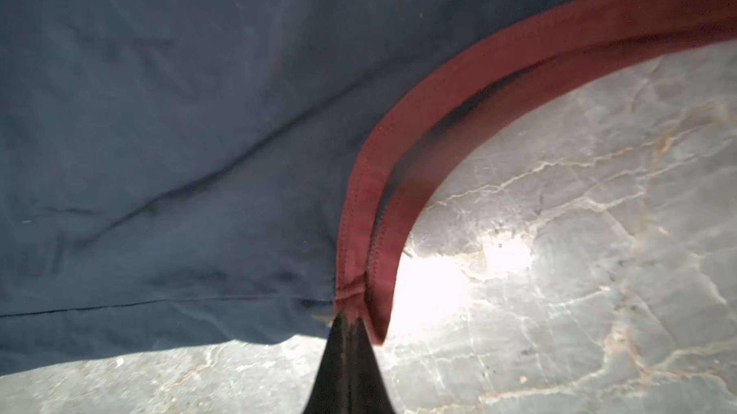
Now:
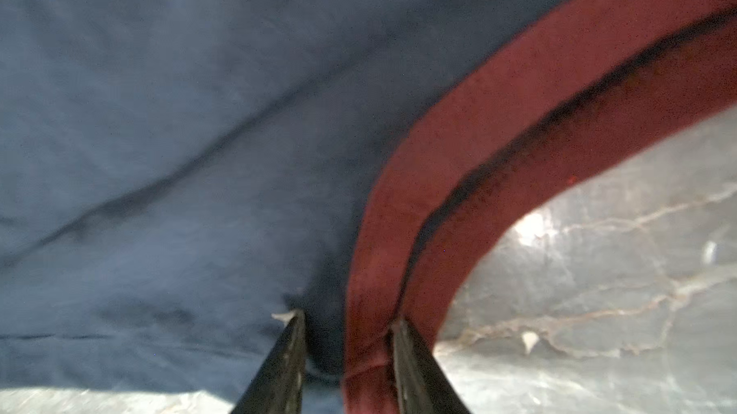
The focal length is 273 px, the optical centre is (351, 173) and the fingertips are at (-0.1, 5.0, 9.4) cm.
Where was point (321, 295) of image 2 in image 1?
[319, 246]
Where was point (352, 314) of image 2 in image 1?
[340, 260]
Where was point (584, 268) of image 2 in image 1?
[479, 217]
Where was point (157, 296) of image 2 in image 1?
[198, 263]
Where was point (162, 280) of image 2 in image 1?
[204, 250]
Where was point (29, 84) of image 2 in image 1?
[136, 110]
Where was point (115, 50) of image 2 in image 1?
[197, 90]
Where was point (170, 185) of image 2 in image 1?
[219, 177]
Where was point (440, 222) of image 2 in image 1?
[393, 191]
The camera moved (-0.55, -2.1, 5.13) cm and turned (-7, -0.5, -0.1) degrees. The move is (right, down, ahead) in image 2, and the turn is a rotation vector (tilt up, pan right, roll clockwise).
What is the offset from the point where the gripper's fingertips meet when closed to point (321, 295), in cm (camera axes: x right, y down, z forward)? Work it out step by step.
Match in image 1: (319, 246)
Lens distortion: small
Without the rotation = (319, 246) rotated by (7, 0.5, 0.1) degrees = (322, 211)
Parallax in y = 211 − 295 = -84 px
Pixels from centre = 211 − 173 = 38 px
Depth = (focal length × move down − pixels from centre × move ahead) ÷ parallax = (273 × (-2.1) − 38 × 5.13) ÷ (-84) = (-573.3 − 194.94) ÷ (-84) = -768.24 ÷ (-84) = 9.1 cm
Right of the camera ≈ -1.0 cm
Down from the camera ≈ 3.8 cm
From the fingertips = (right, down, depth) − fingertips = (-1.0, 3.8, 9.1) − (-0.1, 5.0, 9.4) = (-0.9, -1.2, -0.3) cm
Between the fingers? maybe
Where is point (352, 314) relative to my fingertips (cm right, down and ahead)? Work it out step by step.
Match in image 1: (340, 260)
Lens distortion: small
Without the rotation = (340, 260) rotated by (7, 0.5, 0.1) degrees = (343, 224)
Parallax in y = 224 − 314 = -90 px
Pixels from centre = 224 − 173 = 51 px
Depth = (focal length × move down − pixels from centre × move ahead) ÷ parallax = (273 × (-2.1) − 51 × 5.13) ÷ (-90) = (-573.3 − 261.63) ÷ (-90) = -834.93 ÷ (-90) = 9.3 cm
Right of the camera ≈ 0.0 cm
Down from the camera ≈ 4.5 cm
From the fingertips = (right, down, depth) − fingertips = (0.0, 4.5, 9.3) − (-0.1, 5.0, 9.4) = (0.1, -0.5, -0.1) cm
Between the fingers? yes
